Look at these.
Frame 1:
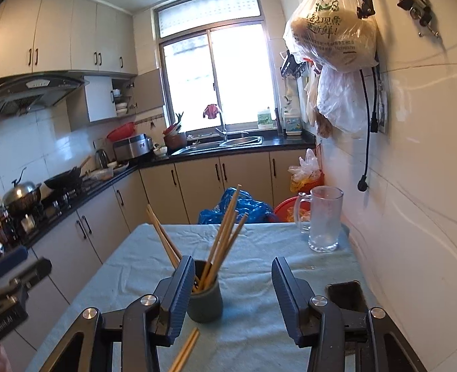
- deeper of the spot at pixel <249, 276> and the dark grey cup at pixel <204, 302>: the spot at pixel <249, 276>
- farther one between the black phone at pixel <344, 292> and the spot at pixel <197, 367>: the black phone at pixel <344, 292>
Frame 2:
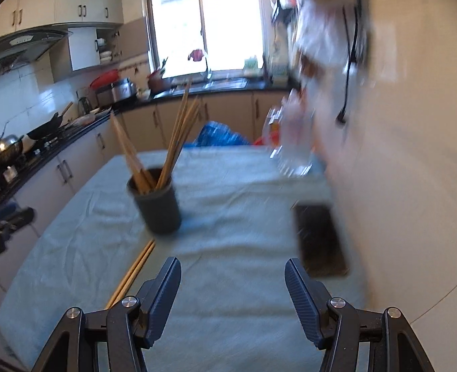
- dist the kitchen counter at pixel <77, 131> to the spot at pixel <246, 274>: 1439 mm
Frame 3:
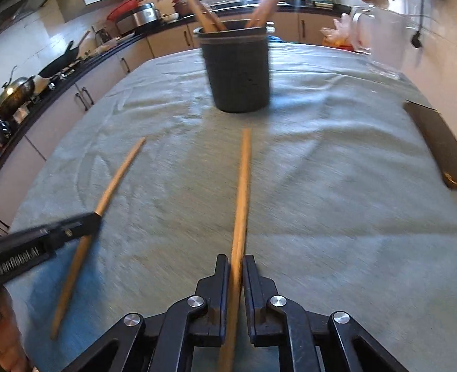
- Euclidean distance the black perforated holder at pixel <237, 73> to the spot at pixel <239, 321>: 214 mm
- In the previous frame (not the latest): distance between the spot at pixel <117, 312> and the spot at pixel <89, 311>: 277 mm
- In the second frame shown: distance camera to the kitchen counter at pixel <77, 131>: 1096 mm
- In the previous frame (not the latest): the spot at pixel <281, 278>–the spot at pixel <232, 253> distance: 87 mm
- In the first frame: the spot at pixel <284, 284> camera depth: 87 mm
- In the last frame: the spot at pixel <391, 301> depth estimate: 86 mm
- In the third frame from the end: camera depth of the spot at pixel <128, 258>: 539 mm
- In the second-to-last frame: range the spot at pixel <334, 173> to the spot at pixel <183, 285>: 681 mm
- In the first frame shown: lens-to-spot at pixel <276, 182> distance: 1505 mm
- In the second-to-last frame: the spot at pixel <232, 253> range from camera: 312 mm
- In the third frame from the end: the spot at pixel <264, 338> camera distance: 278 mm
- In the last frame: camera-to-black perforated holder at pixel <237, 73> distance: 188 mm
